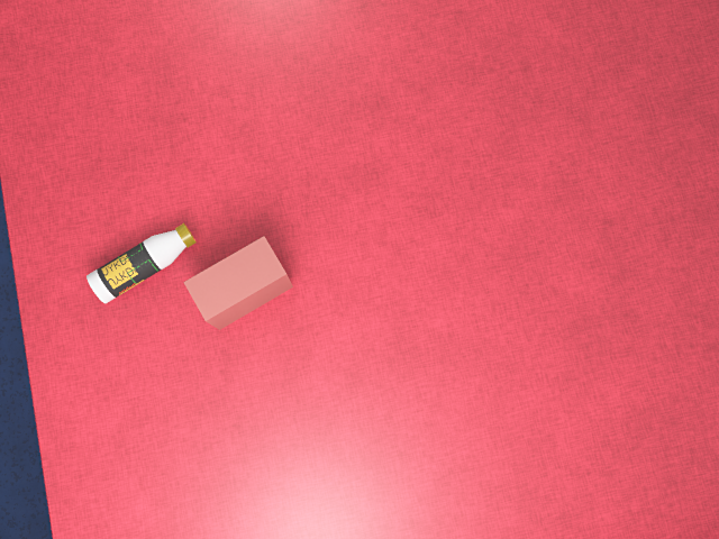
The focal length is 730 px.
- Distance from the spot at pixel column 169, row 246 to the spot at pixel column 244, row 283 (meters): 0.13
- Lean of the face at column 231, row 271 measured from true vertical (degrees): 90
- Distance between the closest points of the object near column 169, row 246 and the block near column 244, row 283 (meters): 0.05
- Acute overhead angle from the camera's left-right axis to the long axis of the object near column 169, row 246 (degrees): 33
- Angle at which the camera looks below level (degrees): 79
